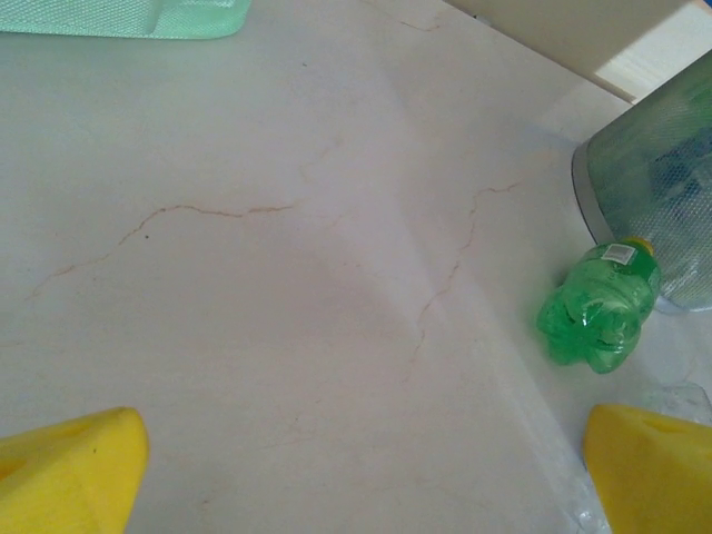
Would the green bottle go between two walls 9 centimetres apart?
Yes.
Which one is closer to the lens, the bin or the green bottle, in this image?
green bottle
